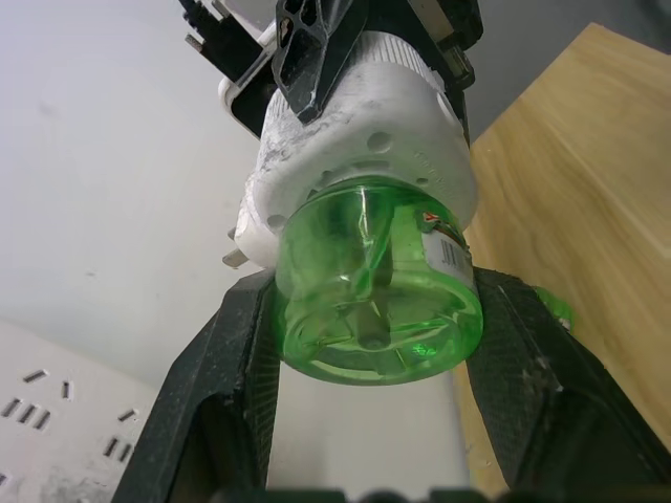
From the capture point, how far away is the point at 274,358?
82 mm

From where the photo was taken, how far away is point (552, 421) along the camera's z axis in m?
0.062

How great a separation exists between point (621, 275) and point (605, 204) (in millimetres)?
73

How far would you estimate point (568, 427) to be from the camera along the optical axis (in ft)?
0.201

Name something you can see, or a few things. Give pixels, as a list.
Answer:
- tiny round see-through green bottle (377, 287)

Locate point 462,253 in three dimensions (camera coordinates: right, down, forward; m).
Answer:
(0.025, 0.001, 0.081)

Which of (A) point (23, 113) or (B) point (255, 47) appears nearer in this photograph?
(B) point (255, 47)

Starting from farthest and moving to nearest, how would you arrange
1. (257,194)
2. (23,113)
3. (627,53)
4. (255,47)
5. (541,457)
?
(627,53), (23,113), (255,47), (257,194), (541,457)

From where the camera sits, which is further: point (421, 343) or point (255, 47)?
point (255, 47)

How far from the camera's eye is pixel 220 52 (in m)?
0.173

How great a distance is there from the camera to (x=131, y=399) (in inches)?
7.77

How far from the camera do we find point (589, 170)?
0.371 m

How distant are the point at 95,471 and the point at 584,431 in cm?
18.9

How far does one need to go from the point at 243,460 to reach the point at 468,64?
14.7 cm

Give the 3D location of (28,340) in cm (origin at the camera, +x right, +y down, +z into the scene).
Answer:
(-14.0, 4.1, 18.9)

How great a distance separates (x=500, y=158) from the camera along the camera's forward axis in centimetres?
52.0

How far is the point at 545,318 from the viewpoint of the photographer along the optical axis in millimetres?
70

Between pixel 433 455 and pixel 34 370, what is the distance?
0.896 ft
